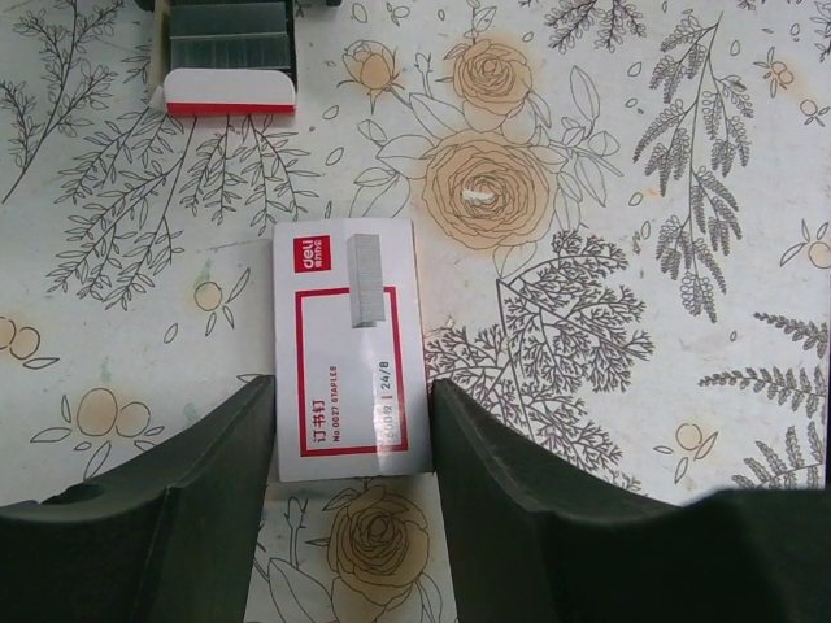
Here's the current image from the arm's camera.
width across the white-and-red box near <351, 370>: 3.8 centimeters
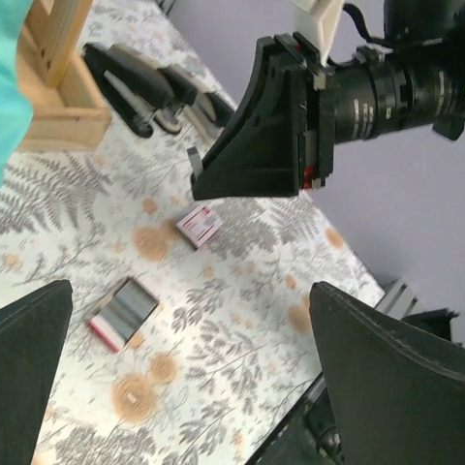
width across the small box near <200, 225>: 3.9 centimeters
